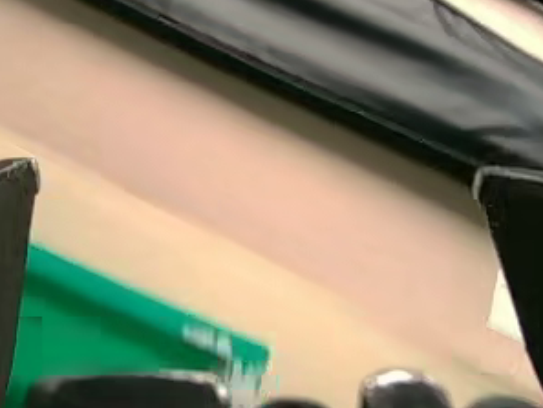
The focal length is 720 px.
farthest of point x=185, y=0 and point x=401, y=282 ... point x=185, y=0
point x=169, y=319 or point x=269, y=321 nearer camera ... point x=169, y=319
point x=196, y=344 distance from lens (m) ... 0.23
point x=425, y=103 camera range (m) ... 0.37
distance from camera to point x=447, y=134 (m) ... 0.37
